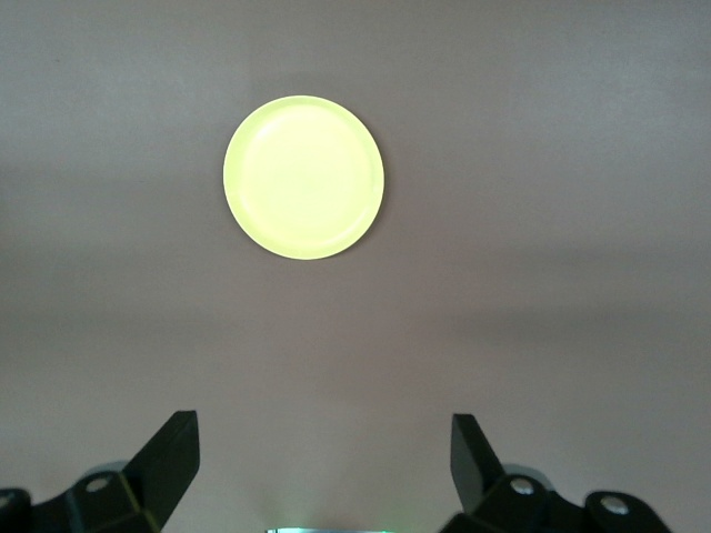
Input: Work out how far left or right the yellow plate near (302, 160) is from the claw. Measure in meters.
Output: 0.050 metres left, approximately.
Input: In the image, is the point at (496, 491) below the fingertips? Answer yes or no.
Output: Yes.
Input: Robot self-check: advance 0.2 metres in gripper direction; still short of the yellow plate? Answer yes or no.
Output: yes
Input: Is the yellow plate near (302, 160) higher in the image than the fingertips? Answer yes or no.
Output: Yes.
